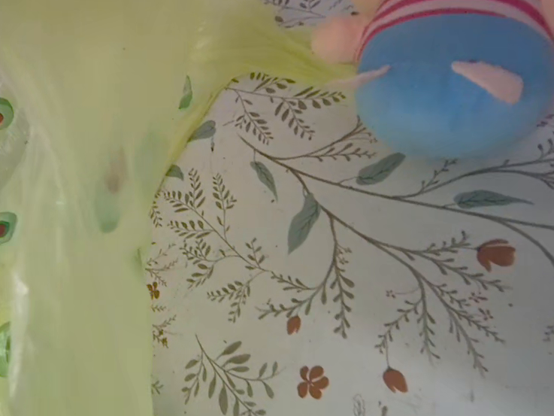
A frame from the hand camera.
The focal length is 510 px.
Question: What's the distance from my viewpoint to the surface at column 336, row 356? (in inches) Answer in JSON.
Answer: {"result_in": 11.5}

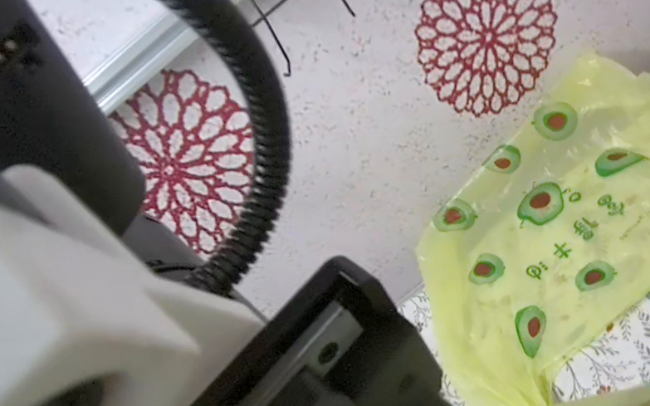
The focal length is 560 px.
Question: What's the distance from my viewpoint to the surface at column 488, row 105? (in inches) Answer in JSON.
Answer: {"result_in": 26.5}

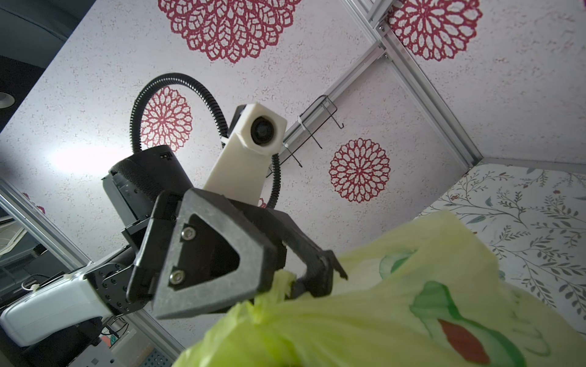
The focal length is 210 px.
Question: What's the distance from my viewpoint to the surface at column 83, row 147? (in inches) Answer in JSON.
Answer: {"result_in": 23.0}

